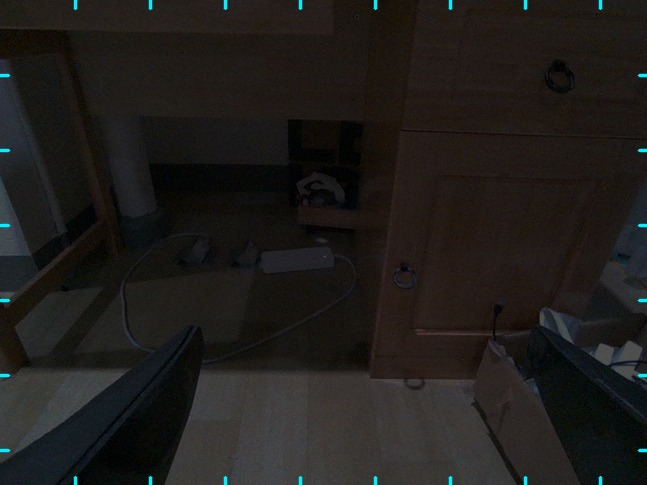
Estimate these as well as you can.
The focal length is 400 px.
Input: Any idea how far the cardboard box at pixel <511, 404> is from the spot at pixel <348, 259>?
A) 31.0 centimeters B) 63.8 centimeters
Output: B
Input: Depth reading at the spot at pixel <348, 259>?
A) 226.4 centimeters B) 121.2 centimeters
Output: B
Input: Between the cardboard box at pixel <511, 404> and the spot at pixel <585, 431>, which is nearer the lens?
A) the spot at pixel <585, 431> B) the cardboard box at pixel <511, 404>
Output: A
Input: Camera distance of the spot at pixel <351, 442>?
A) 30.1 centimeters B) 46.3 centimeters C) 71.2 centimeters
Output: C
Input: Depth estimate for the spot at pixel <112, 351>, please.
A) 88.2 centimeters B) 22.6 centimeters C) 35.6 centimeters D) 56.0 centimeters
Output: A
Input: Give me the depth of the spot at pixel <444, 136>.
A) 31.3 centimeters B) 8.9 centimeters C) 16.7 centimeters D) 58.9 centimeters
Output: D
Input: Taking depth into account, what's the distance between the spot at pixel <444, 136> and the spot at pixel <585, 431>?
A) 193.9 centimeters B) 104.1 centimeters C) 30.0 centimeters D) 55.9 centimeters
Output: D
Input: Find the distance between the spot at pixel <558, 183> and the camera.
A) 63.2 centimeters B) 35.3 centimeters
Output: A
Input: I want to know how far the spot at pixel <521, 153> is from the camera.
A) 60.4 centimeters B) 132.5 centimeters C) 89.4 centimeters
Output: A
